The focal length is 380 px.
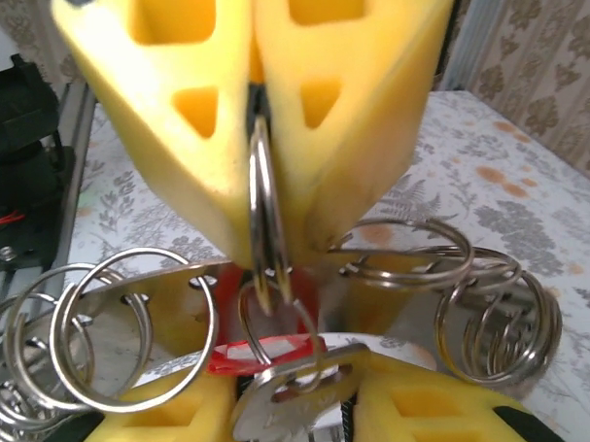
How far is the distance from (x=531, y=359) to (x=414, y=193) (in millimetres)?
419

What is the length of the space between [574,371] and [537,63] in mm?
570

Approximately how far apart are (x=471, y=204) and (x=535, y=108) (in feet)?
1.108

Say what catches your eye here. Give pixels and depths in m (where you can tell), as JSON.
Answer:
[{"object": "red tag", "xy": [256, 357]}, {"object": "keys", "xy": [288, 398], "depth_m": 0.068}]

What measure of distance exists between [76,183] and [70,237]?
0.092 m

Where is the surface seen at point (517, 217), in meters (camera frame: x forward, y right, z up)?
(0.483, 0.285, 0.005)

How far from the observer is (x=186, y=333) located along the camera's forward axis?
0.086m

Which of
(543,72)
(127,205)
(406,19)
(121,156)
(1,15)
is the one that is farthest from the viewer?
(543,72)

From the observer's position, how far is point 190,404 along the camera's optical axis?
0.227ft

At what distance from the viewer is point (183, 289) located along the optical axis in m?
0.080

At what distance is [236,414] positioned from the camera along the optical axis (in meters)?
0.065

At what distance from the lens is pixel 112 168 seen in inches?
18.72

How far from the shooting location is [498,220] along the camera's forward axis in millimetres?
474

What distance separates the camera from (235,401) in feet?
0.223

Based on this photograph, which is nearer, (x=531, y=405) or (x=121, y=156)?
(x=531, y=405)

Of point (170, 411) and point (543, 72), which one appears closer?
point (170, 411)

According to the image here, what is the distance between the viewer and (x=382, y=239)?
428mm

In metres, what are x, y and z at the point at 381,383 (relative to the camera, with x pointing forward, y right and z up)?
(0.071, 0.016, -0.030)
